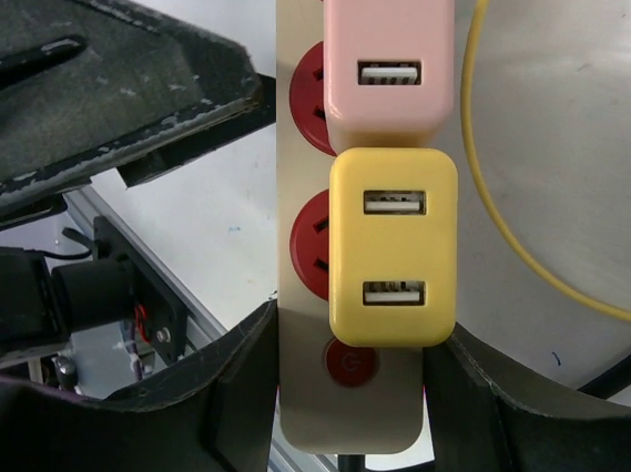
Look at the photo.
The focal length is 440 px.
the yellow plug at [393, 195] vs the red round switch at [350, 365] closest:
yellow plug
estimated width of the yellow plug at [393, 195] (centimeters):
3
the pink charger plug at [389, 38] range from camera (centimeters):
9
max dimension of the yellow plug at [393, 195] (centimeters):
4
